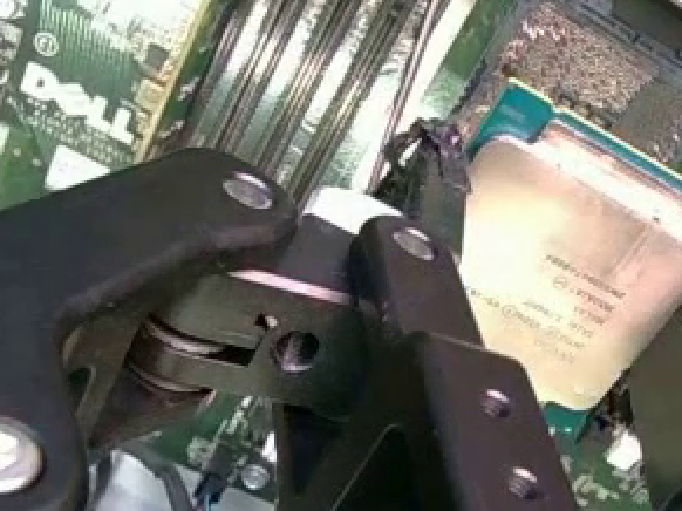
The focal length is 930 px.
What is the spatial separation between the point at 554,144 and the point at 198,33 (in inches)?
3.72

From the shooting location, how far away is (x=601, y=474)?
258mm

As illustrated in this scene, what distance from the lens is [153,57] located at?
220mm

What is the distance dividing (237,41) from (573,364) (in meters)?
0.104

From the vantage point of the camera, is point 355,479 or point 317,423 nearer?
point 355,479

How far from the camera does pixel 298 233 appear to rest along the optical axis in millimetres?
121

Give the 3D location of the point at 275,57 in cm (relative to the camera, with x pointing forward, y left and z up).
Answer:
(21.2, 1.4, 4.3)

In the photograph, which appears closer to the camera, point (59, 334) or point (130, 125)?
point (59, 334)

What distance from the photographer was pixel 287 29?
209 mm

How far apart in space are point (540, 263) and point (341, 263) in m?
0.046

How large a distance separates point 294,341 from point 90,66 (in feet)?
0.424

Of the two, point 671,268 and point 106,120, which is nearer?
point 671,268

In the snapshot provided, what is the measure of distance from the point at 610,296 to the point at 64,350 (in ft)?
0.319

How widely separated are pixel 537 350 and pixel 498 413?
2.88 inches

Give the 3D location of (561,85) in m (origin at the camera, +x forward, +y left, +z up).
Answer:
(0.205, -0.049, 0.038)

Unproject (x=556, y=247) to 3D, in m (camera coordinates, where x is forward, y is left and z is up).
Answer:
(0.150, -0.035, 0.001)

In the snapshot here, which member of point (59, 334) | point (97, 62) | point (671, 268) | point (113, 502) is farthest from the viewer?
point (113, 502)

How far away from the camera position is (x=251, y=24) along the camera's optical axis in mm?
209

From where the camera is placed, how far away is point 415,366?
91 millimetres

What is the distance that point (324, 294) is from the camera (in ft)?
0.368

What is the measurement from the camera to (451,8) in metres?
0.201

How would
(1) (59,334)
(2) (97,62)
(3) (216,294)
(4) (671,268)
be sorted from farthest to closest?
(2) (97,62)
(4) (671,268)
(3) (216,294)
(1) (59,334)

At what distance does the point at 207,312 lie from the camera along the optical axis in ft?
0.360
